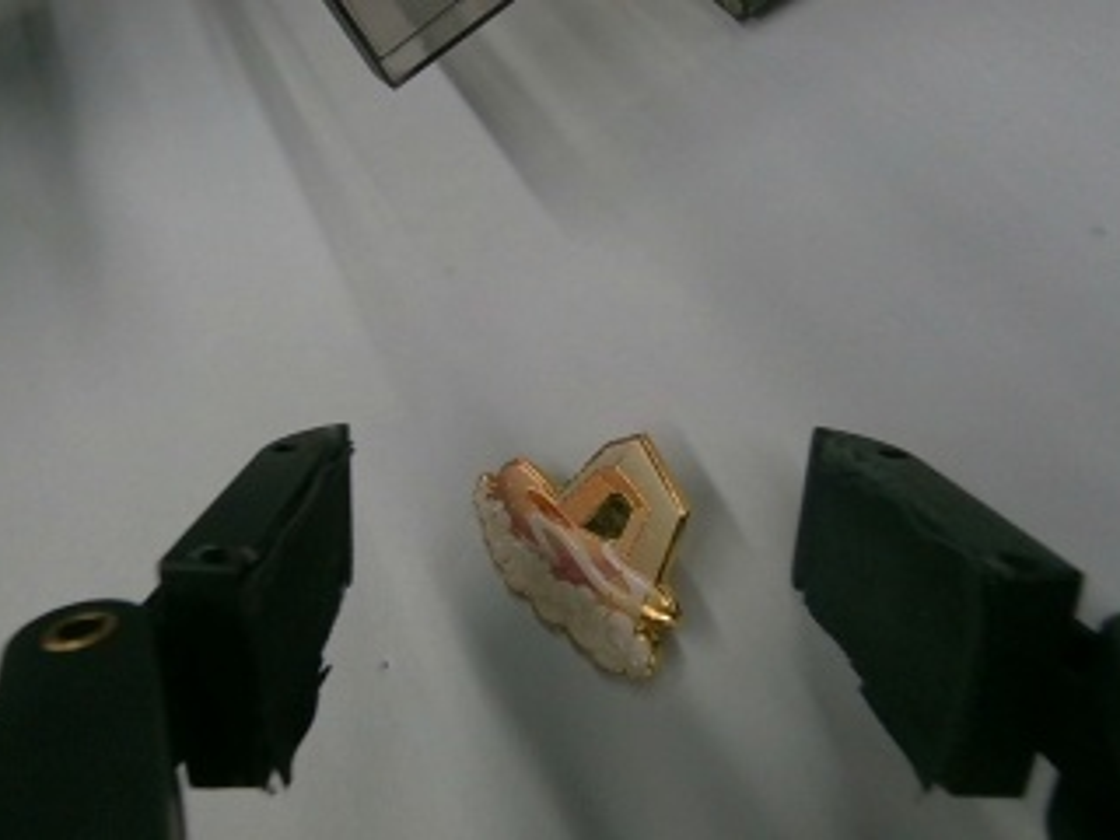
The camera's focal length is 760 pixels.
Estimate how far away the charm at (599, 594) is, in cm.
10.5
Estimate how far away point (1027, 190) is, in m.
0.117
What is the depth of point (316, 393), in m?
0.146
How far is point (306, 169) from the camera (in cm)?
17.3
